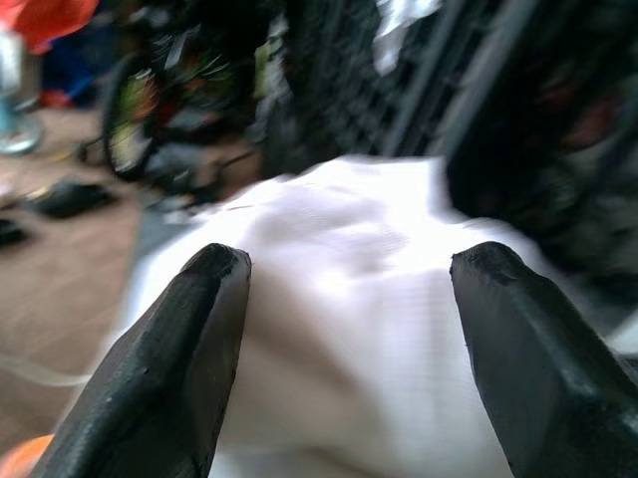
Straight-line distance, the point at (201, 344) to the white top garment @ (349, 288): 48 mm.
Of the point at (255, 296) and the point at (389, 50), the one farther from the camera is the point at (389, 50).
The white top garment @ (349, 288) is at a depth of 105 mm.
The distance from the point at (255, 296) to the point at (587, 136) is 1150 mm.
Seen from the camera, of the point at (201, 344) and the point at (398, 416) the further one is the point at (398, 416).
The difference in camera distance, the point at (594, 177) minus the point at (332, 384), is 954 mm.
